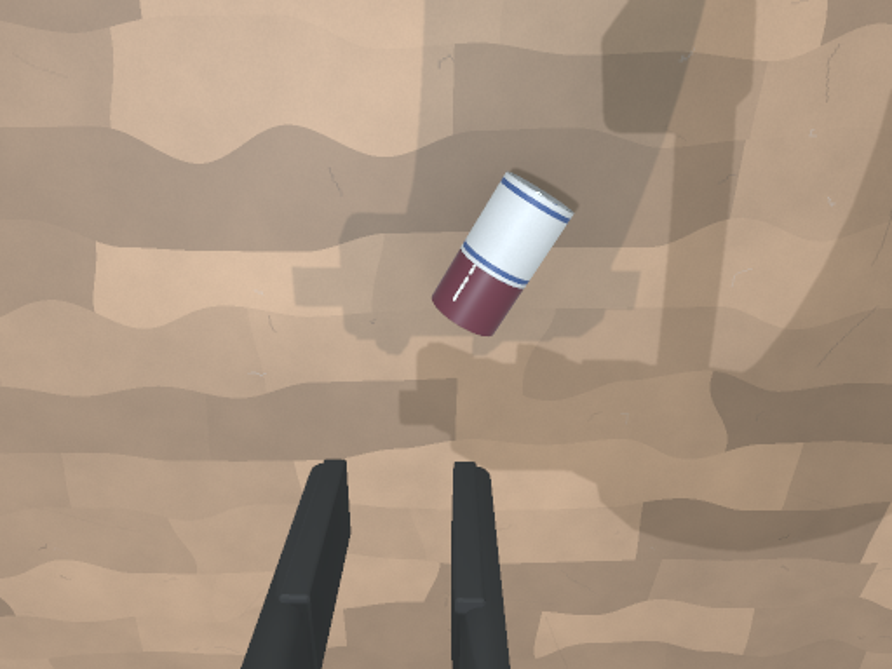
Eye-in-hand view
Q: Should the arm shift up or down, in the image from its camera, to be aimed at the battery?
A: up
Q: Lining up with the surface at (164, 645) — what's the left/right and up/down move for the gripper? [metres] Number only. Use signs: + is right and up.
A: [-0.132, -0.166]
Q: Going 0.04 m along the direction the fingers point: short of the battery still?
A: yes
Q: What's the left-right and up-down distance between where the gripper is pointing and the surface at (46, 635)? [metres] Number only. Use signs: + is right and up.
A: [-0.189, -0.157]
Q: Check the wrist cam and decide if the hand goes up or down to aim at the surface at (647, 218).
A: up
